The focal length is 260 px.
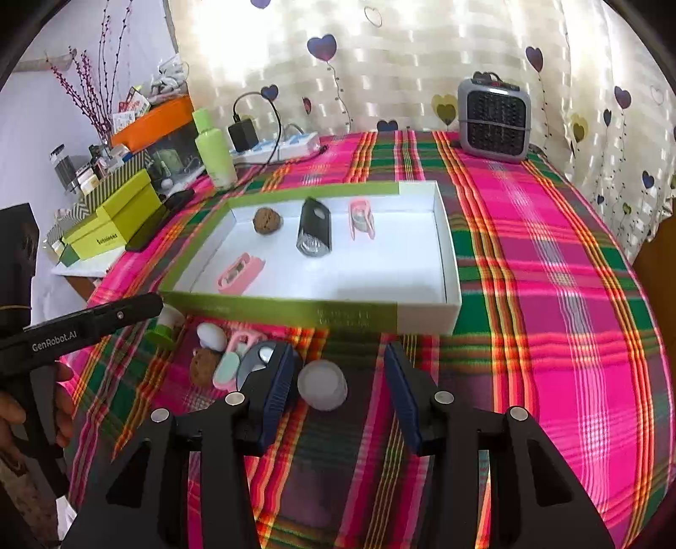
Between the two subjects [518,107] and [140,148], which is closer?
[518,107]

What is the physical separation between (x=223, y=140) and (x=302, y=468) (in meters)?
0.456

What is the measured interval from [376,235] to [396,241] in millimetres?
20

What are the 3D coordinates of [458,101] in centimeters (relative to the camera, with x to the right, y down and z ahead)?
(18.6, -27.7, 29.1)

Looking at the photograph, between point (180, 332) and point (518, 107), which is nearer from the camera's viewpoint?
point (180, 332)

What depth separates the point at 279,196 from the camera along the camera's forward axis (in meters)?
0.271

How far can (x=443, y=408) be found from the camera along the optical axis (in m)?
0.069

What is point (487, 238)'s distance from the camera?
0.694ft

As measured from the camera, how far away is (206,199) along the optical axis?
39.6 cm

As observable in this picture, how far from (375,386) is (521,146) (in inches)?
15.58

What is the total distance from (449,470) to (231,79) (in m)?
0.742

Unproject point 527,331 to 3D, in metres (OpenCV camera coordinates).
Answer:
(0.134, 0.034, 0.144)

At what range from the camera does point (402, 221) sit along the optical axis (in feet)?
0.805

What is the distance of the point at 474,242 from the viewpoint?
211 mm

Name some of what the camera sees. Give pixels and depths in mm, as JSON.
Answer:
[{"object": "brown ball", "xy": [204, 368], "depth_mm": 153}, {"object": "pink clip", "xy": [243, 341], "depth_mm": 165}, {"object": "white round puff", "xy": [322, 385], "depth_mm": 139}, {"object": "walnut-like ball", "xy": [267, 220], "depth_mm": 259}, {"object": "shallow green box", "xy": [296, 311], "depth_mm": 169}, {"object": "black torch", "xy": [315, 228], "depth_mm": 226}]

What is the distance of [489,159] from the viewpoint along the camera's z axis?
327 mm

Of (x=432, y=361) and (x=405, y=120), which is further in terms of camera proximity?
(x=405, y=120)

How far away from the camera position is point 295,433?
0.136m
